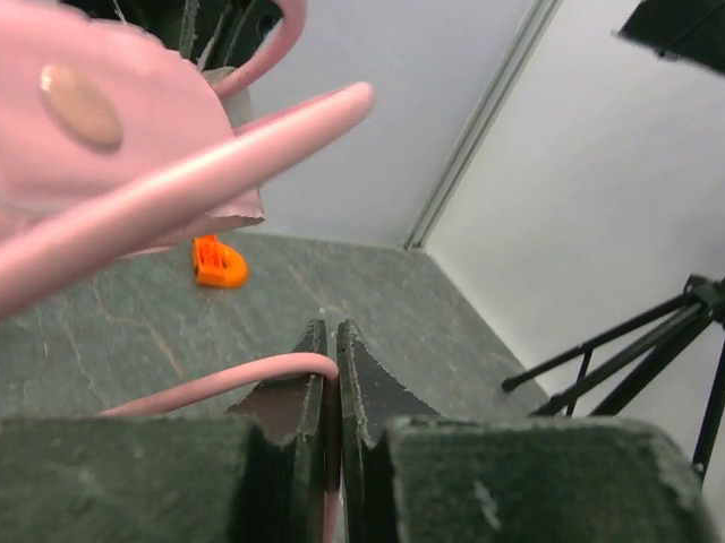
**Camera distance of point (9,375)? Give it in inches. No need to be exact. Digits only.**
16

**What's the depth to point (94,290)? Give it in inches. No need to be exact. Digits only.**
21

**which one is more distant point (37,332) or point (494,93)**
point (494,93)

